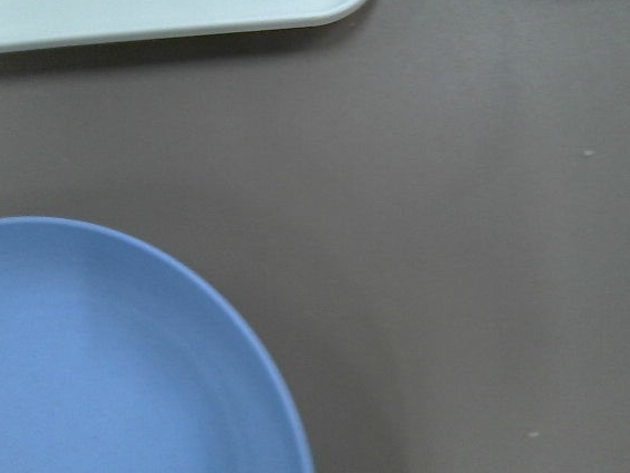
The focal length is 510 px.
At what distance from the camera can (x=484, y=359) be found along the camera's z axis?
8.11 inches

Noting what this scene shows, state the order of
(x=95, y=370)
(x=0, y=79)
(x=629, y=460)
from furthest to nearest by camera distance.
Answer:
1. (x=0, y=79)
2. (x=95, y=370)
3. (x=629, y=460)

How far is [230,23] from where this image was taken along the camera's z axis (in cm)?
22.7

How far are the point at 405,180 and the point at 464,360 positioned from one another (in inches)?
3.11

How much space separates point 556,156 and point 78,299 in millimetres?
213

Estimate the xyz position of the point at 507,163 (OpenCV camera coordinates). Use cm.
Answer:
(8.2, -3.1, 21.4)

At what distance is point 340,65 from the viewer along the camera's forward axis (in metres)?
0.228

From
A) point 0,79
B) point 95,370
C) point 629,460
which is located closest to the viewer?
point 629,460

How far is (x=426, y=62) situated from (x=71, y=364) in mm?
203

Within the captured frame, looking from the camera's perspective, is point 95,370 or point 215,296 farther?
point 95,370

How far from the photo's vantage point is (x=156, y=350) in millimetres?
220

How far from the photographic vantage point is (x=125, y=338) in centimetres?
22.2

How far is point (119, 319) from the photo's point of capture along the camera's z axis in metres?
0.223

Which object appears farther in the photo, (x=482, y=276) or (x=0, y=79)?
(x=0, y=79)

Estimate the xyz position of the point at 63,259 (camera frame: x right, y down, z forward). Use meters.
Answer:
(-0.106, 0.010, 0.219)

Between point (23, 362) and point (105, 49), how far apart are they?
0.146 metres

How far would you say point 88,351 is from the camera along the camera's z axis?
8.82 inches

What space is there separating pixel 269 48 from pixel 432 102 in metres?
0.077

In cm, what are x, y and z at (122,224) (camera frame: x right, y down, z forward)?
(-8.6, -0.5, 23.1)

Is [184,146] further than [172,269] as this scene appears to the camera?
Yes

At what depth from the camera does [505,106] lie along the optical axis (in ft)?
0.714

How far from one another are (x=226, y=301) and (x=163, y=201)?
5.4cm

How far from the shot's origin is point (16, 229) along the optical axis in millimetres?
208
